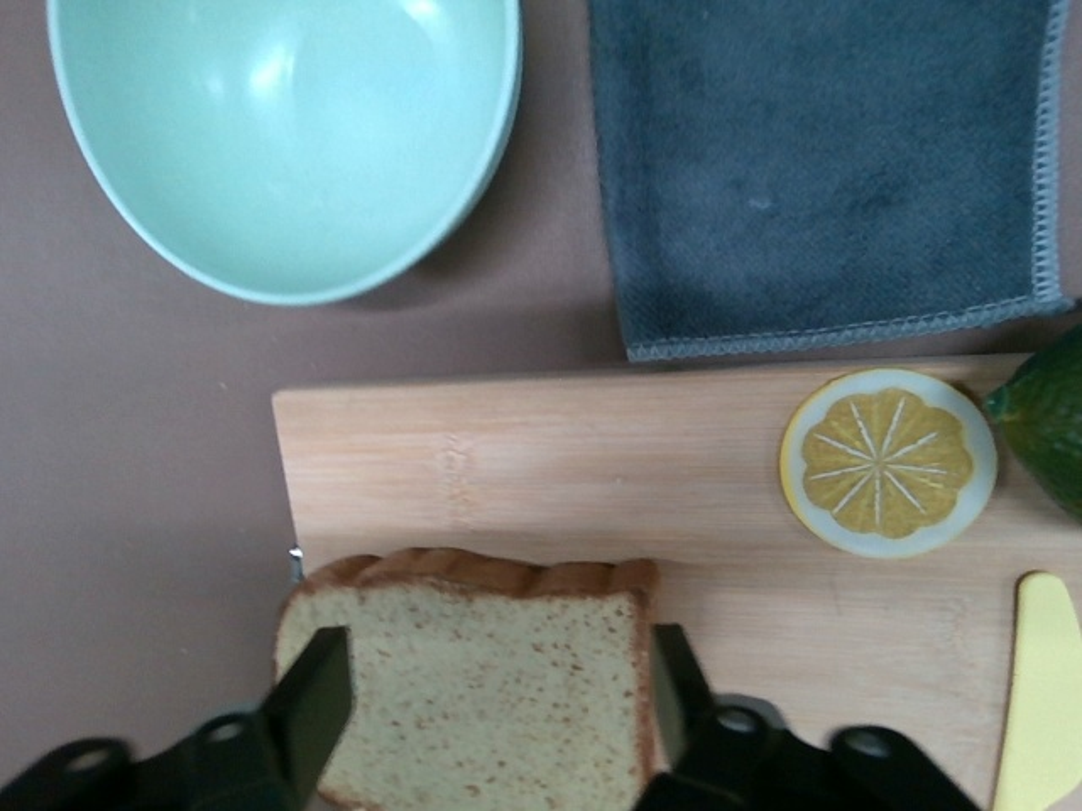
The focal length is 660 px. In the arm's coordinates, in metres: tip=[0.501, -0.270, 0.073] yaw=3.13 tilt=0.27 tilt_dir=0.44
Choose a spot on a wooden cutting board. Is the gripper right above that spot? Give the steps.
Wooden cutting board: pixel (558, 465)
Going straight down, the gripper lands at: (558, 537)
Gap right in the image ≈ 0.001 m
Gap up in the image ≈ 0.026 m
Image right, in the arm's axes = (cos(yaw), sin(yaw)) = (cos(3.13), sin(3.13)) = (-1.000, 0.012)
Image up, in the arm's axes = (-sin(yaw), cos(yaw)) = (-0.012, -1.000)
Move = gap right * image right + gap up * image up = 0.001 * (-1.000, 0.012) + 0.026 * (-0.012, -1.000) = (-0.001, -0.026) m
New position = tip + move = (0.501, -0.270) + (-0.001, -0.026) = (0.500, -0.296) m
Distance to move = sqrt((-0.001)^2 + (-0.026)^2) = 0.026 m
Lined up (within 0.02 m)? 0.026 >= 0.02, so no
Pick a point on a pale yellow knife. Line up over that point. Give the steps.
Pale yellow knife: pixel (1040, 693)
Going straight down, the gripper lands at: (558, 537)
Gap right in the image ≈ 0.151 m
Gap up in the image ≈ -0.038 m
Image right, in the arm's axes = (cos(yaw), sin(yaw)) = (cos(3.13), sin(3.13)) = (-1.000, 0.012)
Image up, in the arm's axes = (-sin(yaw), cos(yaw)) = (-0.012, -1.000)
Move = gap right * image right + gap up * image up = 0.151 * (-1.000, 0.012) + (-0.038) * (-0.012, -1.000) = (-0.151, 0.040) m
New position = tip + move = (0.501, -0.270) + (-0.151, 0.040) = (0.350, -0.230) m
Distance to move = sqrt((-0.151)^2 + 0.040^2) = 0.156 m
Lined up to begin with (within 0.02 m)? 0.156 >= 0.02, so no
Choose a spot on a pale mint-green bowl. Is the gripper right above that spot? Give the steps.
Pale mint-green bowl: pixel (279, 136)
Going straight down, the gripper lands at: (558, 537)
Gap right in the image ≈ -0.091 m
Gap up in the image ≈ 0.134 m
Image right, in the arm's axes = (cos(yaw), sin(yaw)) = (cos(3.13), sin(3.13)) = (-1.000, 0.012)
Image up, in the arm's axes = (-sin(yaw), cos(yaw)) = (-0.012, -1.000)
Move = gap right * image right + gap up * image up = -0.091 * (-1.000, 0.012) + 0.134 * (-0.012, -1.000) = (0.089, -0.135) m
New position = tip + move = (0.501, -0.270) + (0.089, -0.135) = (0.590, -0.405) m
Distance to move = sqrt(0.089^2 + (-0.135)^2) = 0.162 m
Lined up (within 0.02 m)? 0.162 >= 0.02, so no
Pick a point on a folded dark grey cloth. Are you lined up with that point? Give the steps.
Folded dark grey cloth: pixel (830, 168)
Going straight down, the gripper lands at: (558, 537)
Gap right in the image ≈ 0.081 m
Gap up in the image ≈ 0.118 m
Image right, in the arm's axes = (cos(yaw), sin(yaw)) = (cos(3.13), sin(3.13)) = (-1.000, 0.012)
Image up, in the arm's axes = (-sin(yaw), cos(yaw)) = (-0.012, -1.000)
Move = gap right * image right + gap up * image up = 0.081 * (-1.000, 0.012) + 0.118 * (-0.012, -1.000) = (-0.082, -0.117) m
New position = tip + move = (0.501, -0.270) + (-0.082, -0.117) = (0.419, -0.387) m
Distance to move = sqrt((-0.082)^2 + (-0.117)^2) = 0.143 m
Lined up (within 0.02 m)? 0.143 >= 0.02, so no
